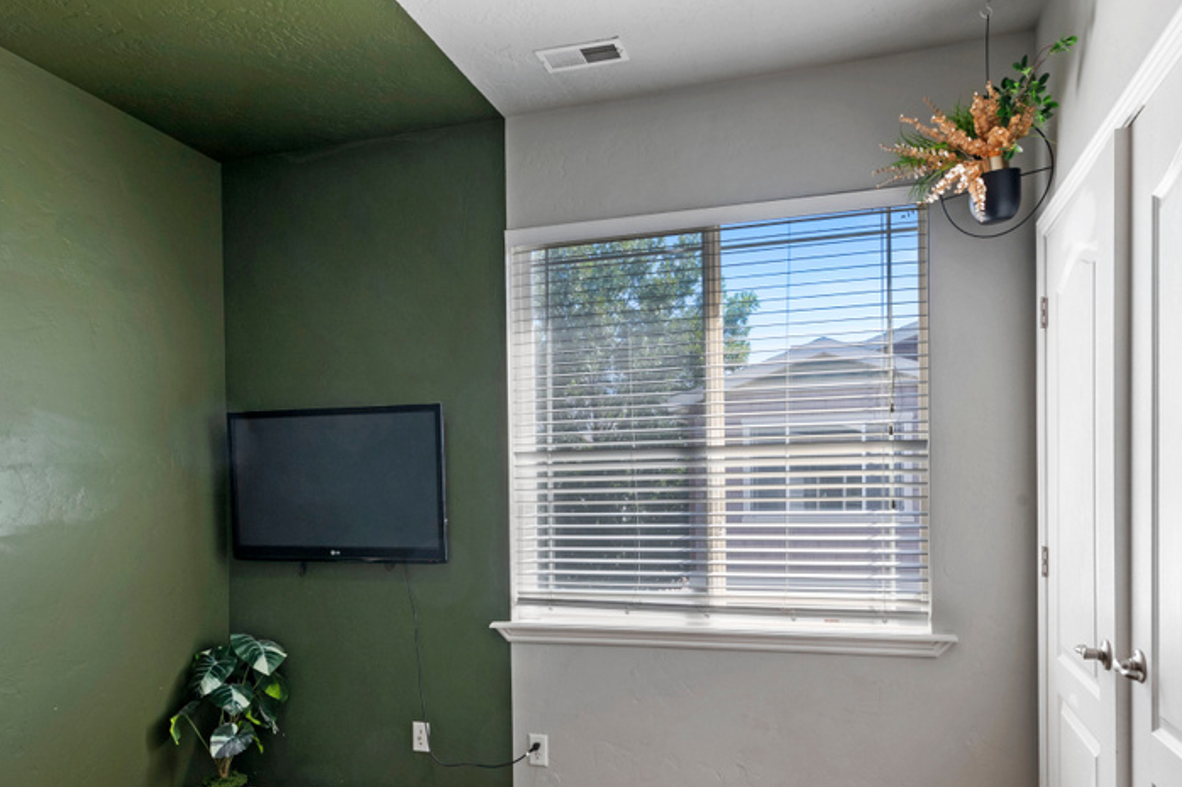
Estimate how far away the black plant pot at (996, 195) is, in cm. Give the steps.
Opposite edges: (995, 169), (995, 223)
Physical span ≈ 15.1 cm
Apparent span = 223 - 169 = 54 px
Focal length ≈ 870 px
Distance = focal length × physical span / apparent span = 870 × 15.1 / 54 = 243.3 cm
